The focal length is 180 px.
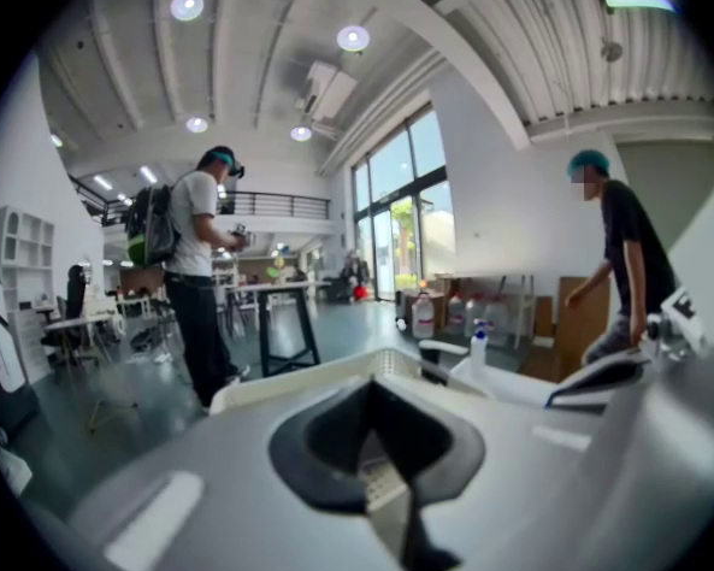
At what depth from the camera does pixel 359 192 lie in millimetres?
5084

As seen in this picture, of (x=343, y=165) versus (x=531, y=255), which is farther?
(x=343, y=165)

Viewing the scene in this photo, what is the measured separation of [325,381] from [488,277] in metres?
2.404

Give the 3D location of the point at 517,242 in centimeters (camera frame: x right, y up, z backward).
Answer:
(197.3, 54.5, -175.5)

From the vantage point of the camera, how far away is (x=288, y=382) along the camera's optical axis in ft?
0.944

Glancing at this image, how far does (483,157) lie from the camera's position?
1.902 m

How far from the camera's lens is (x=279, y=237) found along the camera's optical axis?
215.26 inches

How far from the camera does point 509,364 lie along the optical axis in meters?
1.247

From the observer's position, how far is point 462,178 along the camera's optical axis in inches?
88.11

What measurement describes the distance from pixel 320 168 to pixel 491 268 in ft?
18.661

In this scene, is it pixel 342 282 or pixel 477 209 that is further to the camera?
pixel 342 282

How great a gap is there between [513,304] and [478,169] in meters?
1.917

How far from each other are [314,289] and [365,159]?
13.863 ft

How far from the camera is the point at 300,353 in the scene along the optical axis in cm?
165.3

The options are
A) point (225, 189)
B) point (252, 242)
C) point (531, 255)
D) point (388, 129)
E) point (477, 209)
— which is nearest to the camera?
point (252, 242)

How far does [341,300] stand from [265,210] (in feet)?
11.544

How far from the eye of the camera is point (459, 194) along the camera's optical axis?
2335mm

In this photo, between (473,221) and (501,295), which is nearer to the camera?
(501,295)

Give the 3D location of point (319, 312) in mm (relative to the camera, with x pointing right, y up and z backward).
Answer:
(-820, -592, -3924)

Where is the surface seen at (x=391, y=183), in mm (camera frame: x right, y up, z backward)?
(795, 2399, -3898)

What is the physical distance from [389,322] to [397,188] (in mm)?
2939

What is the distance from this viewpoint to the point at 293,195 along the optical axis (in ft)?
17.141

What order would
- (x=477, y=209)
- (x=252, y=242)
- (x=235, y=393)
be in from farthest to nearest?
(x=477, y=209) → (x=252, y=242) → (x=235, y=393)
